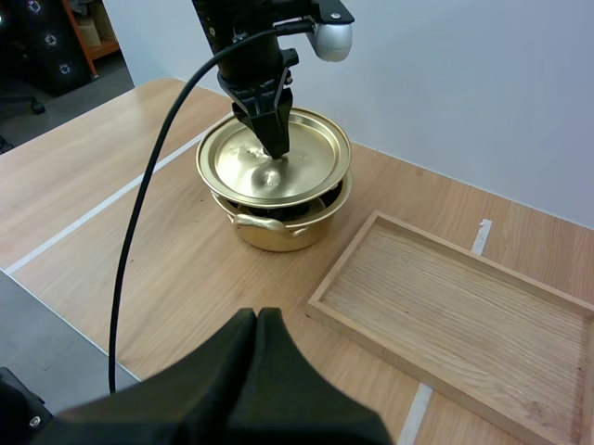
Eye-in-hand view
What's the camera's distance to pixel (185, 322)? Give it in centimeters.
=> 36.9 cm
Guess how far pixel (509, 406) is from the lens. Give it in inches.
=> 12.3 in
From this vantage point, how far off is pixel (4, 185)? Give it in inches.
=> 19.7 in
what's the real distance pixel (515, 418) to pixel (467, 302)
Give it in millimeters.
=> 117 mm
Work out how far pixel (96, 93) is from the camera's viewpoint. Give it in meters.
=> 2.047 m
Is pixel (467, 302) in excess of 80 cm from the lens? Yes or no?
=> no
